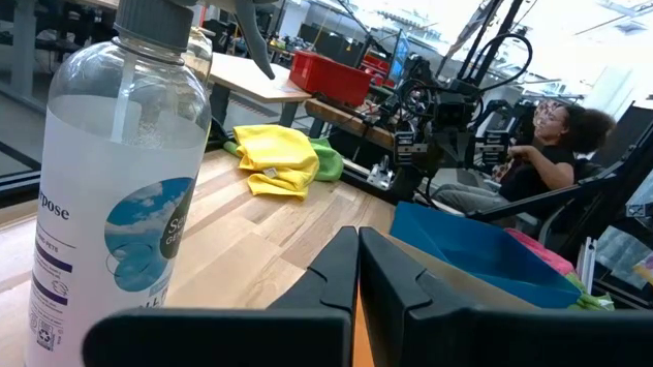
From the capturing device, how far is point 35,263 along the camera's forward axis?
17.4cm

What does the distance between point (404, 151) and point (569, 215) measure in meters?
0.419

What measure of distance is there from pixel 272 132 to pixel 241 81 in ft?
3.381

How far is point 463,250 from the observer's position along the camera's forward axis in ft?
2.036

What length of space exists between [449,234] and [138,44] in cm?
57.3

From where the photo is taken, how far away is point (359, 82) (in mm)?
2113

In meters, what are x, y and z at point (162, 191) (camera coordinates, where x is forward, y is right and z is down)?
(0.166, -0.081, 0.004)

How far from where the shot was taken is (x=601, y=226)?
651 millimetres

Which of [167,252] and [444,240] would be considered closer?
[167,252]

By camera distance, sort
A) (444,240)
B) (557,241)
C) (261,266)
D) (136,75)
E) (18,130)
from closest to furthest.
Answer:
(136,75) < (261,266) < (444,240) < (557,241) < (18,130)

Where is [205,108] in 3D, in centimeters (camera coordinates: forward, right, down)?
(17.9, -6.5, -4.0)

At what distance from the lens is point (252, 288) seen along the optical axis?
1.165 ft

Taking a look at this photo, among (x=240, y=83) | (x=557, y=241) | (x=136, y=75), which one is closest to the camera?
(x=136, y=75)

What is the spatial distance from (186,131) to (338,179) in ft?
1.991

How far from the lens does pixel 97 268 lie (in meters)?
0.168

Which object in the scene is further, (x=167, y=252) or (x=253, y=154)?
(x=253, y=154)

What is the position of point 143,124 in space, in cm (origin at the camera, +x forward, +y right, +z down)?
(15.1, -8.3, -2.7)

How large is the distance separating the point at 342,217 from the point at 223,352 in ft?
1.826

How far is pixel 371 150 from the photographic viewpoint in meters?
2.005

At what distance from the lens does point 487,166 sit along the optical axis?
568 mm

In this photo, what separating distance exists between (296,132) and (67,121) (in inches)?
21.75

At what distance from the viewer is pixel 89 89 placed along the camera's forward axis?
5.63 inches

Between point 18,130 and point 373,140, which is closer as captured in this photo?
point 373,140
